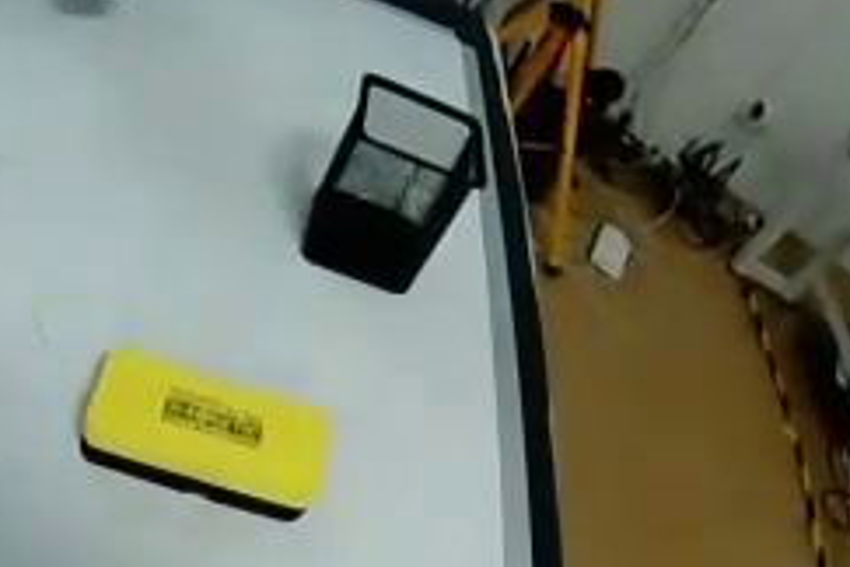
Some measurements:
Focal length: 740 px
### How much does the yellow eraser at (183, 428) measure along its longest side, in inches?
4.3

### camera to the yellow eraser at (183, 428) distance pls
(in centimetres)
32.7

